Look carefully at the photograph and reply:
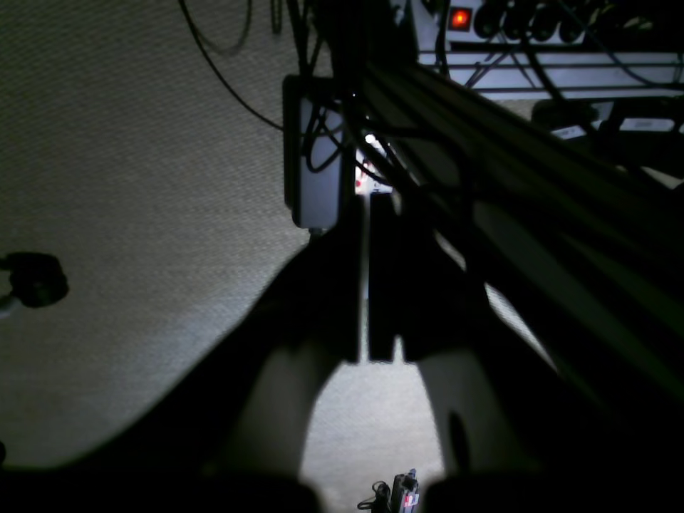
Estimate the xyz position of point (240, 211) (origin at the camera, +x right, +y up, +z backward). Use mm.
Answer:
(-165, 74, -662)

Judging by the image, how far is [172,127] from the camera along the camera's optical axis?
584mm

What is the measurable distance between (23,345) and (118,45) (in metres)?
0.581

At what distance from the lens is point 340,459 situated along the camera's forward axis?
1.106 metres

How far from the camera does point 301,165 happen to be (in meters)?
0.573

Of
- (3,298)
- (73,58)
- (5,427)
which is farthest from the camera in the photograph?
(5,427)

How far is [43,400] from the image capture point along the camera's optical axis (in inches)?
33.51

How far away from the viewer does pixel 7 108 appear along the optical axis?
1.835 ft

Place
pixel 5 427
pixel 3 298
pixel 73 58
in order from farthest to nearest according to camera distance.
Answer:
pixel 5 427 → pixel 3 298 → pixel 73 58

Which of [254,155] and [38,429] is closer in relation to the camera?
[254,155]

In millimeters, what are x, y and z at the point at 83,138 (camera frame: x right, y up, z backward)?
(-362, 166, -586)

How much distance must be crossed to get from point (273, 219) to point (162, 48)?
28.0 cm

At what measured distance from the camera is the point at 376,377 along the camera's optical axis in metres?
0.927

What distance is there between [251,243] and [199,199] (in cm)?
11.0

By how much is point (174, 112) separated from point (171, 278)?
0.953ft

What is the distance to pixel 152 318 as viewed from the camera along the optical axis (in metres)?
0.764

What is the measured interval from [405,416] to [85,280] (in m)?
0.785

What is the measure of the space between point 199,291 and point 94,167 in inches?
10.16

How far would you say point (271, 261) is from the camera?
72.2 centimetres

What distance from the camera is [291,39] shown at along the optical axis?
53.8 cm

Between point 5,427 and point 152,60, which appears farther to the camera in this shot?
point 5,427

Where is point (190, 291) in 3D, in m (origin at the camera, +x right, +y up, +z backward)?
(-0.274, -0.065, -0.740)

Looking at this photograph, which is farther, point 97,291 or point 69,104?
point 97,291
